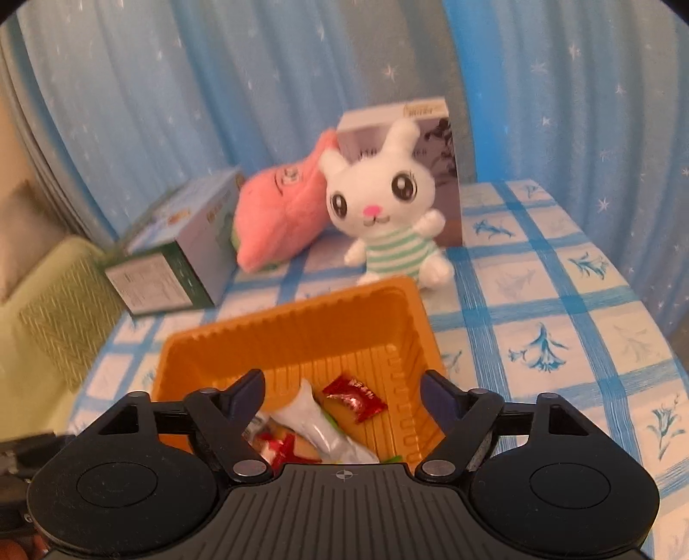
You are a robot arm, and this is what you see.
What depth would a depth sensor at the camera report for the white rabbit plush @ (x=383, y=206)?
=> 30.9 cm
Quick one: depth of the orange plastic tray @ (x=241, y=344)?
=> 31.8 cm
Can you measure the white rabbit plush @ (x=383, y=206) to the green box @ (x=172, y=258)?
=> 28.8 cm
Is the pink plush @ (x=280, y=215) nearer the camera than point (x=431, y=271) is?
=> no
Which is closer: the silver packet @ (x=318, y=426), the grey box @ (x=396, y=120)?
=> the silver packet
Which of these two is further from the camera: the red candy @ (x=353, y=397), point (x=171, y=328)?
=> point (x=171, y=328)
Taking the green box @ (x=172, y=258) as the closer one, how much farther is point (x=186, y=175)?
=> 34.2 cm
